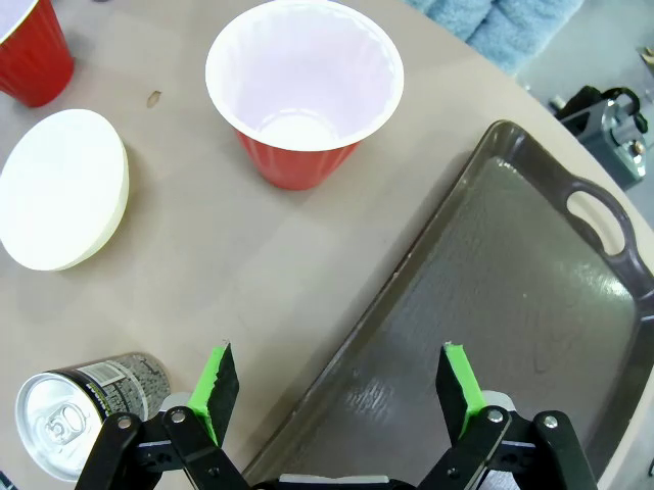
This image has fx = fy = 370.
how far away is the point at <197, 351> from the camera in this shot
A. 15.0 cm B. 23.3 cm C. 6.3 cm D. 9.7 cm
B. 23.3 cm
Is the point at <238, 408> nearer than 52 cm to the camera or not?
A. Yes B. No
A. Yes
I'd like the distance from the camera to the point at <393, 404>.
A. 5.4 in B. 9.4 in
B. 9.4 in
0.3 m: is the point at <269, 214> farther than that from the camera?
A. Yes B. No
B. No
